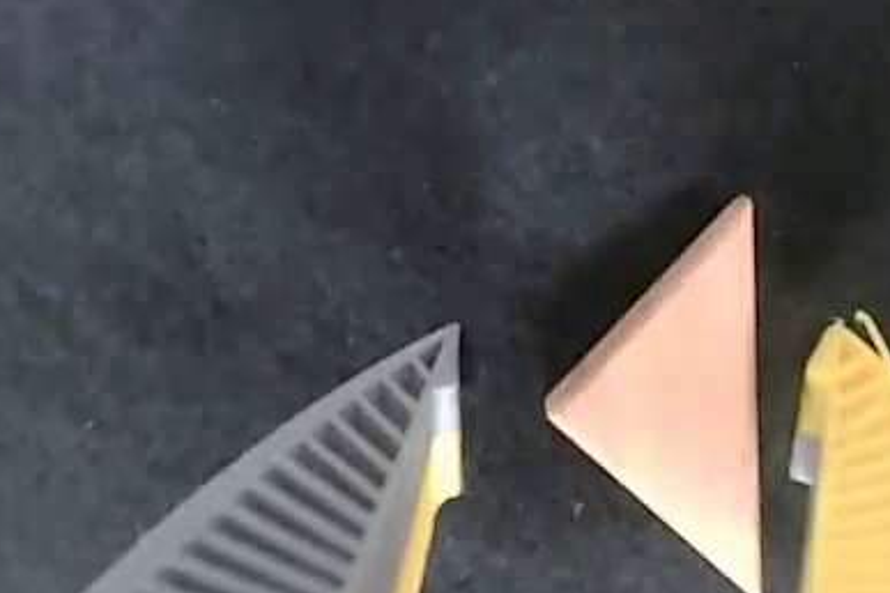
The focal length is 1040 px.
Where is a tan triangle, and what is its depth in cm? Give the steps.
Location: (656, 403)
Endpoints: (548, 403), (755, 399)
Span in pixels = √((755 − 548)² + (403 − 399)²) = 207 px
Real span ≈ 2.9 cm
Distance from the camera = focal length × real span ÷ span in pixels = 1040 × 2.9 ÷ 207 = 14.6 cm
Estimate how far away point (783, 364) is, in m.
0.15
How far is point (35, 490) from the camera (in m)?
0.16
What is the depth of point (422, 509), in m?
0.11
